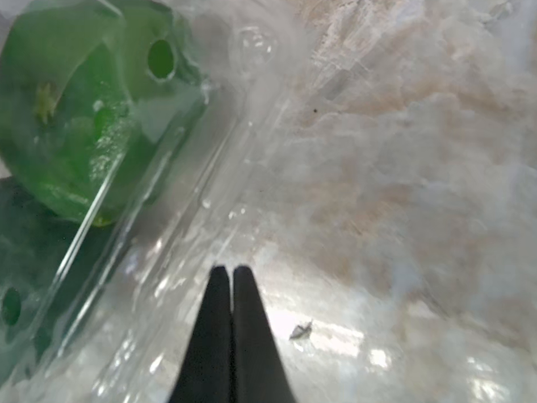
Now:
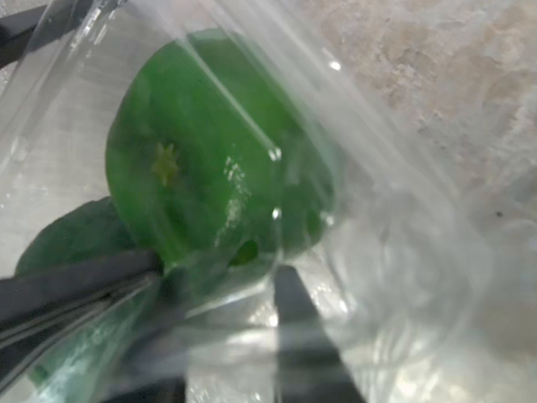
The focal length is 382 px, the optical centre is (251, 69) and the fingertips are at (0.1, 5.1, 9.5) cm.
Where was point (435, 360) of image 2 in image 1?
[278, 240]
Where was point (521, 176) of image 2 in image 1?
[330, 79]
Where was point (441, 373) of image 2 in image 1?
[279, 247]
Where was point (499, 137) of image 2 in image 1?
[316, 50]
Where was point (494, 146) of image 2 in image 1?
[312, 58]
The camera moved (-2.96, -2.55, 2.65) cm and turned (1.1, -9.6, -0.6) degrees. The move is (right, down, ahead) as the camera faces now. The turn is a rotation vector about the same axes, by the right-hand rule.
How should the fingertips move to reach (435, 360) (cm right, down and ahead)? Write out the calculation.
Same point in image 1: (278, 240)
Lens distortion: small
Corrected for the turn = (278, 240) rotated by (-1.1, 9.6, 0.6) degrees = (342, 254)
Parallax in y = 254 - 360 = -106 px
Pixels from centre = 254 - 69 = 185 px
Depth = (focal length · move down - pixels from centre · move ahead) / parallax = (382 · (-2.55) - 185 · 2.65) / (-106) = (-974.1 - 490.25) / (-106) = -1464.35 / (-106) = 13.8 cm
Right of the camera ≈ 6.7 cm
Down from the camera ≈ 9.8 cm
Offset = (right, down, depth) - fingertips = (6.7, 9.8, 13.8) - (0.1, 5.1, 9.5) = (6.6, 4.7, 4.3) cm
Is that point where the fingertips would close? no
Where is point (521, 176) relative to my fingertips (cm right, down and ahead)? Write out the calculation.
Same point in image 1: (330, 79)
Lens distortion: small
Corrected for the turn = (330, 79) rotated by (-1.1, 9.6, 0.6) degrees = (400, 88)
Parallax in x = 400 - 521 = -121 px
Pixels from centre = 400 - 251 = 149 px
Depth = (focal length · move right - pixels from centre · move ahead) / parallax = (382 · (-2.96) - 149 · 2.65) / (-121) = (-1130.72 - 394.85) / (-121) = -1525.57 / (-121) = 12.6 cm
Right of the camera ≈ 9.0 cm
Down from the camera ≈ 3.3 cm
Offset = (right, down, depth) - fingertips = (9.0, 3.3, 12.6) - (0.1, 5.1, 9.5) = (8.9, -1.8, 3.1) cm
Is that point where the fingertips would close? no
